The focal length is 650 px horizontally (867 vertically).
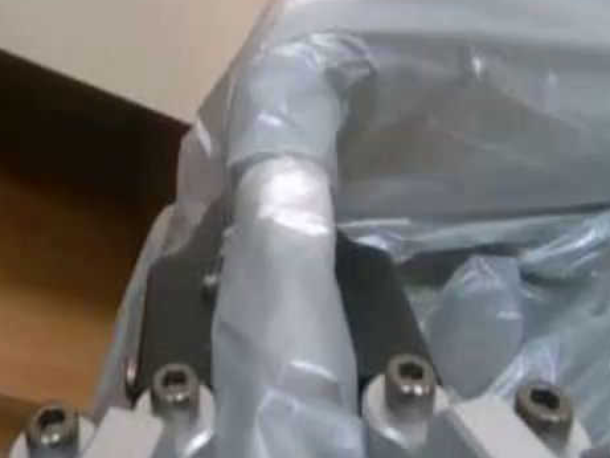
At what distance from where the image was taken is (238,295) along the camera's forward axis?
0.384 ft

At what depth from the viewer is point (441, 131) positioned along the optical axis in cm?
17.2

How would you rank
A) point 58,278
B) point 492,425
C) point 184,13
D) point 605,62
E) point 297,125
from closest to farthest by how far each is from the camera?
point 492,425
point 297,125
point 605,62
point 184,13
point 58,278

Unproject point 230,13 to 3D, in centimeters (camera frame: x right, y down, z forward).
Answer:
(-4.1, -8.7, 34.7)

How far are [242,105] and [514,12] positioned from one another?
0.225ft

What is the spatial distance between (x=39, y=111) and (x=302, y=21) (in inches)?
22.82

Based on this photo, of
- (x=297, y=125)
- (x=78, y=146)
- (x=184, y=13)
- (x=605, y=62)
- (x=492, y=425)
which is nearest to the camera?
(x=492, y=425)

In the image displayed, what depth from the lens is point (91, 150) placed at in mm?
666

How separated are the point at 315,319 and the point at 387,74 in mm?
66

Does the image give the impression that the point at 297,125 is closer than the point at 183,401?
No

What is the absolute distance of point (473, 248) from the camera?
18.4cm

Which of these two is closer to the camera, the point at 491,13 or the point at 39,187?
the point at 491,13

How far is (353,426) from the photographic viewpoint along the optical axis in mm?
105

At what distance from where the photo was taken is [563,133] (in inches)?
6.83

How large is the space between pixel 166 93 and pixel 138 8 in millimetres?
42

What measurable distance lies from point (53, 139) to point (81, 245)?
0.373 feet

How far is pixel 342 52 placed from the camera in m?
0.154

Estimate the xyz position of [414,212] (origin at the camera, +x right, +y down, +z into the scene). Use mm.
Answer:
(29, -3, 180)

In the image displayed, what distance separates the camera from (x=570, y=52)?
0.166 metres

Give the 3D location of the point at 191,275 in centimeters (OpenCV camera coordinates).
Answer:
(-2.3, 0.7, 13.0)

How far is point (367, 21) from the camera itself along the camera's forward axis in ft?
0.512

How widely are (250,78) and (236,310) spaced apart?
47 millimetres

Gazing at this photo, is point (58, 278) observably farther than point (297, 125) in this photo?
Yes
